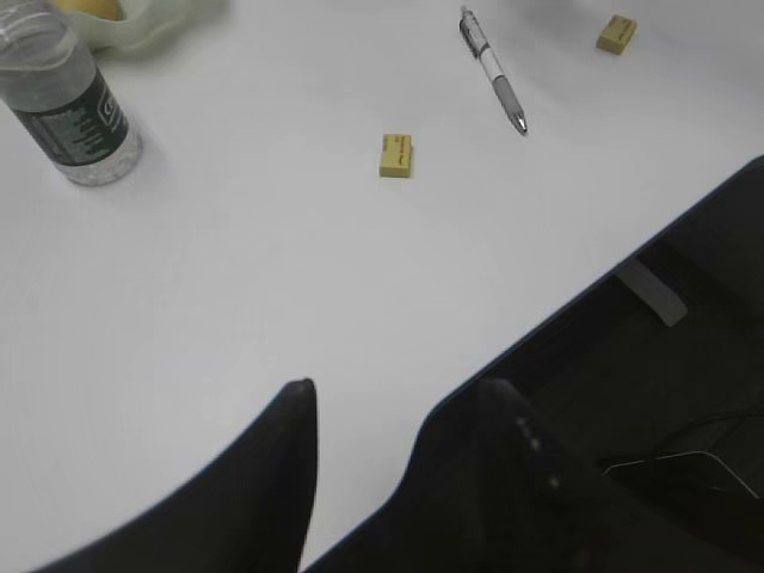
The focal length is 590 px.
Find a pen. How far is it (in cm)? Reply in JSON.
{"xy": [494, 72], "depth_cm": 47.3}
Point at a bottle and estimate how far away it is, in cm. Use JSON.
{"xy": [67, 108], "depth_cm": 36.2}
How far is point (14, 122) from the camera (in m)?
0.459
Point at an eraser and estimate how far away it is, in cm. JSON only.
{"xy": [398, 156], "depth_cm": 41.7}
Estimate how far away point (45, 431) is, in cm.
33.5
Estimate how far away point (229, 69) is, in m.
0.484
